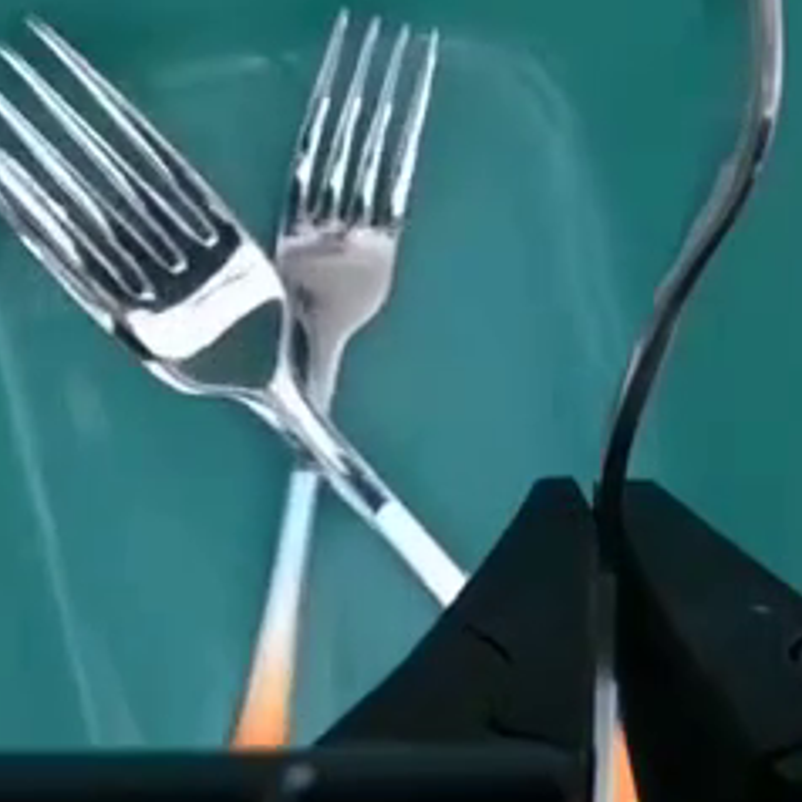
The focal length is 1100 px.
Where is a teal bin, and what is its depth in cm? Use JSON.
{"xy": [65, 490], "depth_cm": 18.9}
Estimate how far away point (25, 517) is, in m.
0.185
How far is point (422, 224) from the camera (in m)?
0.208
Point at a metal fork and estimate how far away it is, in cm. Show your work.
Location: (96, 190)
Opposite edges: (155, 372), (271, 264)
Apparent span = sqrt((271 - 155)**2 + (372 - 264)**2) = 158 px
True span ~ 2.6 cm
Distance from the camera = focal length * true span / apparent span = 1100 * 2.6 / 158 = 18.1 cm
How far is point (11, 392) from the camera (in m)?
0.187
